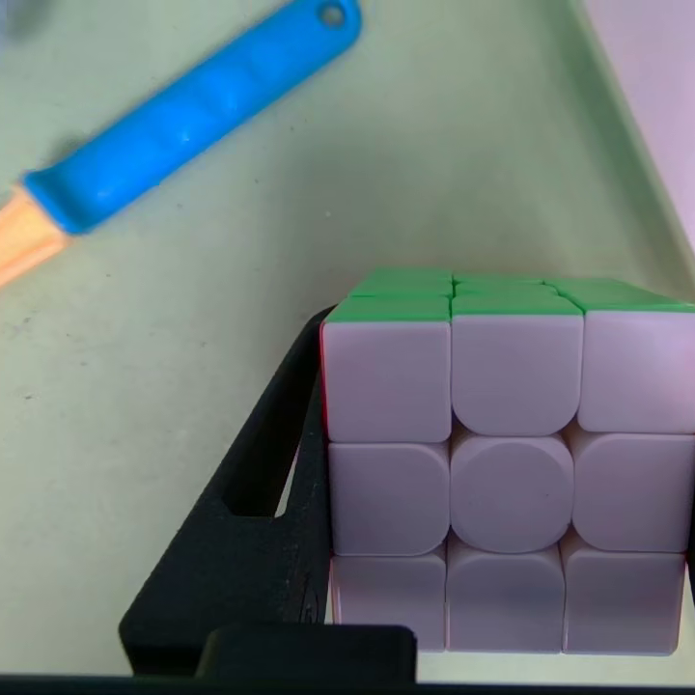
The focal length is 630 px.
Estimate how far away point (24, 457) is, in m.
0.146
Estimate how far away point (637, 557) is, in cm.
10.7
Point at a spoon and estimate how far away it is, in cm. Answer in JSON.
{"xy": [110, 164], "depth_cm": 13.0}
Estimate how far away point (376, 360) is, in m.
0.097
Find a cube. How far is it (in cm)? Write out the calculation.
Pixel: (511, 454)
Edge pixels: (450, 492), (572, 494)
Apparent span = sqrt((572 - 450)^2 + (494 - 492)^2) = 122 px
True span ≈ 2.0 cm
Depth = focal length * true span / apparent span = 630 * 2.0 / 122 = 10.3 cm
